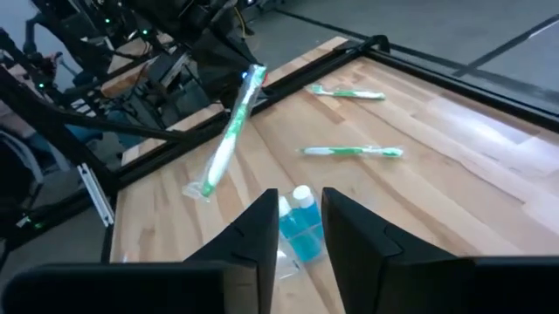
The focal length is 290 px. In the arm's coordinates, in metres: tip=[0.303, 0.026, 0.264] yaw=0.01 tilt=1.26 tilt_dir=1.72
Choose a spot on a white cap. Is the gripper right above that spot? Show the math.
White cap: pixel (303, 196)
Spot straight below the gripper: below the picture
Gap right in the picture ≈ -0.053 m
Gap up in the picture ≈ 0.167 m
Picture right, in the arm's axes = (cos(yaw), sin(yaw)) = (cos(0.01), sin(0.01)) = (1.000, 0.010)
Picture up, in the arm's axes = (-sin(yaw), cos(yaw)) = (-0.010, 1.000)
Move = gap right × picture right + gap up × picture up = -0.053 × (1.000, 0.010) + 0.167 × (-0.010, 1.000) = (-0.055, 0.166) m
New position = tip + move = (0.303, 0.026) + (-0.055, 0.166) = (0.248, 0.192) m
Distance to move = √((-0.055)² + 0.166²) = 0.175 m
Lined up (within 0.02 m)? 0.175 ≥ 0.02, so no
